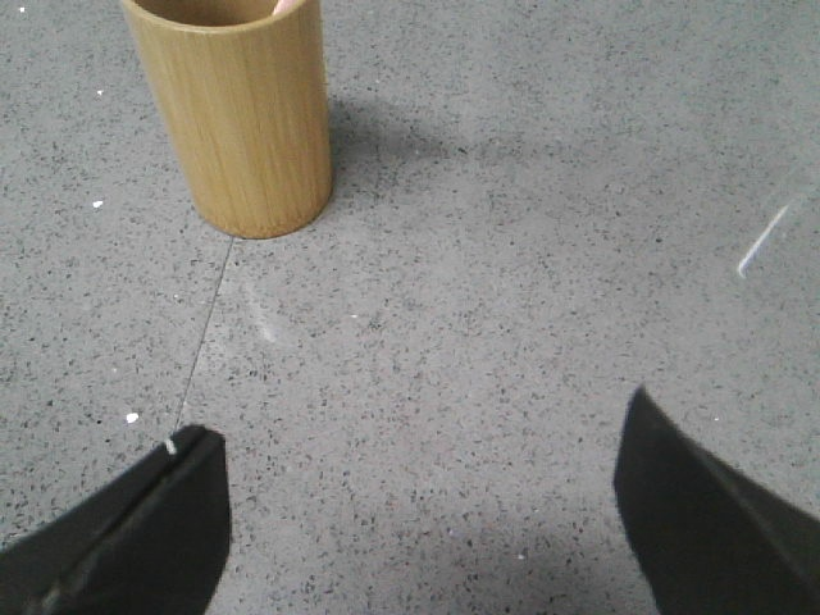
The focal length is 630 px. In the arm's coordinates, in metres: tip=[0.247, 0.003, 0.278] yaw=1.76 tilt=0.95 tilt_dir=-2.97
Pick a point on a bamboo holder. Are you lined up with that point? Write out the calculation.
Bamboo holder: at (235, 67)
Going straight down, the gripper lands at: (414, 603)
Error right in the image ≈ -0.069 m
Error up in the image ≈ 0.179 m
Image right, in the arm's axes = (cos(yaw), sin(yaw)) = (cos(1.76), sin(1.76)) = (-0.188, 0.982)
Image up, in the arm's axes = (-sin(yaw), cos(yaw)) = (-0.982, -0.188)
Move = error right × image right + error up × image up = -0.069 × (-0.188, 0.982) + 0.179 × (-0.982, -0.188) = (-0.163, -0.101) m
Goal = tip + move = (0.247, 0.003) + (-0.163, -0.101) = (0.084, -0.098) m
Distance to move = √((-0.163)² + (-0.101)²) = 0.192 m
Lined up (within 0.02 m)? 0.192 ≥ 0.02, so no
